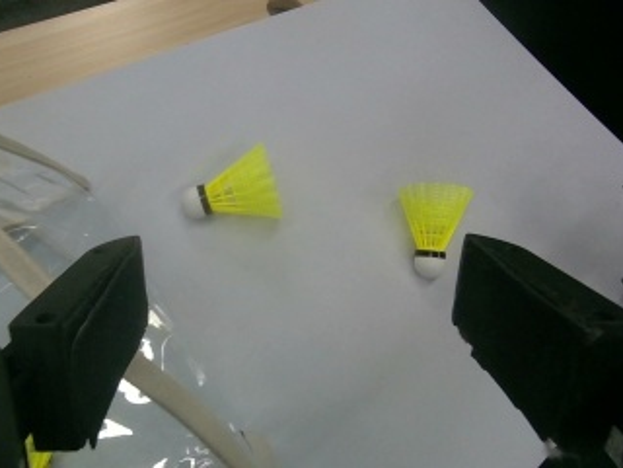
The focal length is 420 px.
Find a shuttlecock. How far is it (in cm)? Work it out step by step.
Pixel: (435, 201)
Endpoints: (436, 184), (436, 277)
Apparent size = 277 - 184 = 93 px
Real size ≈ 8.3 cm
Distance = focal length · real size / apparent size = 420 · 8.3 / 93 = 37.5 cm
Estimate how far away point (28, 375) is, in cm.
6.4
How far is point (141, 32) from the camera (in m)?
0.45
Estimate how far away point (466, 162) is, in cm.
44.9
